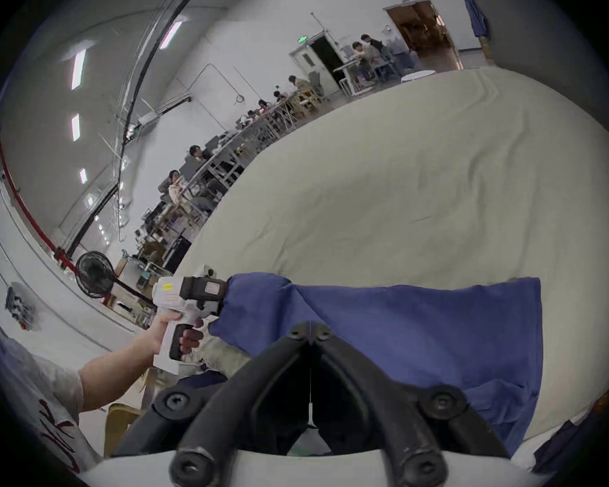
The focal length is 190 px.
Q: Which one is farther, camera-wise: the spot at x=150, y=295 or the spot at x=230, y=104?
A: spot at x=230, y=104
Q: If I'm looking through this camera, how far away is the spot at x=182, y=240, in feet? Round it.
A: 6
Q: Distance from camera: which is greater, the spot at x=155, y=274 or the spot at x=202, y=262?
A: spot at x=155, y=274
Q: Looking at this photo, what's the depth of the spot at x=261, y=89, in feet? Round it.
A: 18
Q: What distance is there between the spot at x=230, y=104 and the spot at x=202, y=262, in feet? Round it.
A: 28
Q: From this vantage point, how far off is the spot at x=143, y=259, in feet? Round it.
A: 10
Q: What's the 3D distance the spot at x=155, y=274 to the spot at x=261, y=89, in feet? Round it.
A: 23
